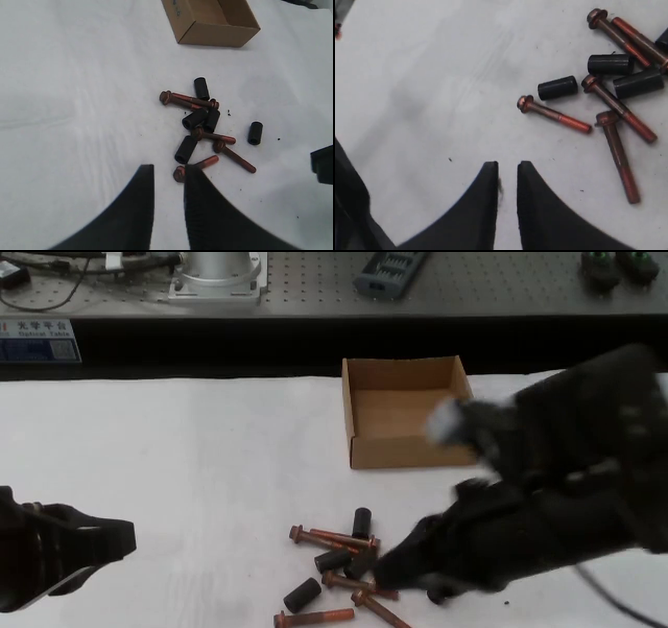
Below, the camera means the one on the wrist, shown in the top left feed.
Operator: Is the copper-coloured bolts at <213, 136> more remote from the camera than pixel <13, 24>?
Robot: Yes
Operator: Length of the straight line joining pixel <21, 185> and the copper-coloured bolts at <213, 136>?
Robot: About 23.0 cm
Operator: Okay, pixel <193, 144> versus the stray sleeve at <255, 133>: which one's closer to the camera?
Robot: Pixel <193, 144>
Operator: So how far is the stray sleeve at <255, 133> from pixel <104, 151>?
Robot: About 22.7 cm
Operator: Depth estimate for pixel <164, 37>, please.
Robot: About 40.3 cm
Operator: Report the depth value at pixel <87, 221>.
Robot: About 24.1 cm
Operator: How far is it from pixel <164, 37> over to pixel <13, 24>?
Robot: About 20.3 cm
Operator: Say the depth of pixel <104, 151>.
Robot: About 27.8 cm
